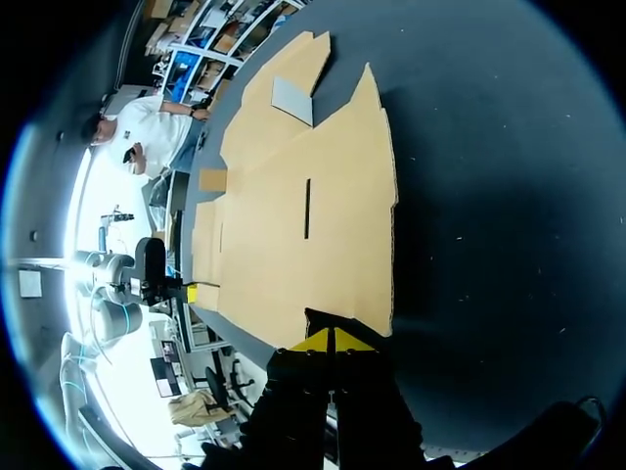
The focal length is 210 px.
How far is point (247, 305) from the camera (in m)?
0.197

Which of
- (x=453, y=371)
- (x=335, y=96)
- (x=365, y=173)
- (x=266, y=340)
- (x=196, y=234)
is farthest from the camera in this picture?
(x=196, y=234)

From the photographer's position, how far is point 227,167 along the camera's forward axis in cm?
28.2

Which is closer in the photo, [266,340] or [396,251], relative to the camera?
[396,251]

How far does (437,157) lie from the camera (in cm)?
8.3

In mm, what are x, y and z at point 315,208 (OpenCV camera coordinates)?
(-8, -28, 133)

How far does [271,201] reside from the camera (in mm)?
172

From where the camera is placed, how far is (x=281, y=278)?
15.4 cm

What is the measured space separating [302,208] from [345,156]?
0.153 feet

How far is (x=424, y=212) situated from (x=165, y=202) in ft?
10.287

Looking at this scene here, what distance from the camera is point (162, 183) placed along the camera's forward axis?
6.779 feet

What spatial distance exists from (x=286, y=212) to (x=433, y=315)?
12.3 centimetres

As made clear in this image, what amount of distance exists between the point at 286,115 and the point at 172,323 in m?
1.788

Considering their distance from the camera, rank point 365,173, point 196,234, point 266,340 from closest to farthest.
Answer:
point 365,173, point 266,340, point 196,234

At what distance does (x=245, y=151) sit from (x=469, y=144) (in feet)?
0.834

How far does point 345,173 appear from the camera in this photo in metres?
0.117

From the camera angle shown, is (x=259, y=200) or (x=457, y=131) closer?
(x=457, y=131)

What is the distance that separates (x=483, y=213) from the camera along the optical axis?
0.228ft

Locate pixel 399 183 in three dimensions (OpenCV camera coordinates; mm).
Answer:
(37, -35, 98)

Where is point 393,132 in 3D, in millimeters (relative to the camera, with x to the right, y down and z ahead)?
(37, -67, 99)

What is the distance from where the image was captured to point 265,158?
19.0cm

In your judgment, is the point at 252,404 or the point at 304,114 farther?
the point at 252,404

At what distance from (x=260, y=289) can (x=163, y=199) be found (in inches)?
118.80
